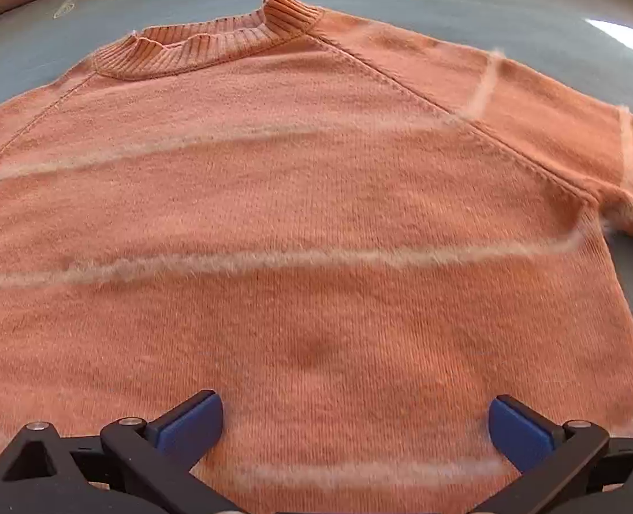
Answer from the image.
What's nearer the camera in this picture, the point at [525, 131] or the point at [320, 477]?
the point at [320, 477]

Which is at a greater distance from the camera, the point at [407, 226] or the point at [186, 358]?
the point at [407, 226]

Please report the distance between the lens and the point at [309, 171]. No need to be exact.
8 in

